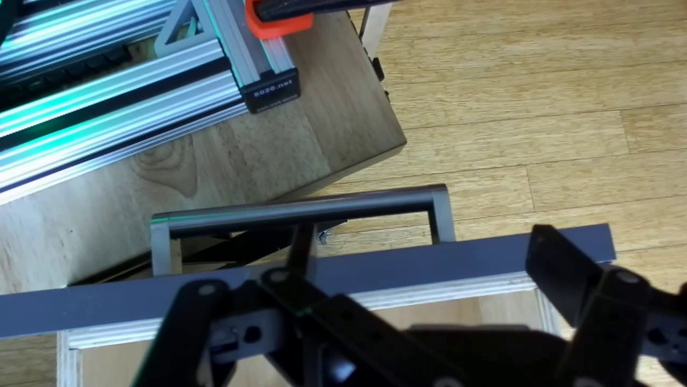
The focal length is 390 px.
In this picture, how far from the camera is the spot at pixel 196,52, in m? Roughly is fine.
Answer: Roughly 0.24 m.
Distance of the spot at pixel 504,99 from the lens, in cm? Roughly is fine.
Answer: 113 cm, roughly.
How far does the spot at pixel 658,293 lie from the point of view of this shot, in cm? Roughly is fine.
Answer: About 12 cm.
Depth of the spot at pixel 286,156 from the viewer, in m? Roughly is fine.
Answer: 0.28 m.
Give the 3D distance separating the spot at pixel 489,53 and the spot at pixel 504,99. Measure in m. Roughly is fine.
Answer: About 0.14 m.
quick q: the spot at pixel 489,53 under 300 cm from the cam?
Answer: yes
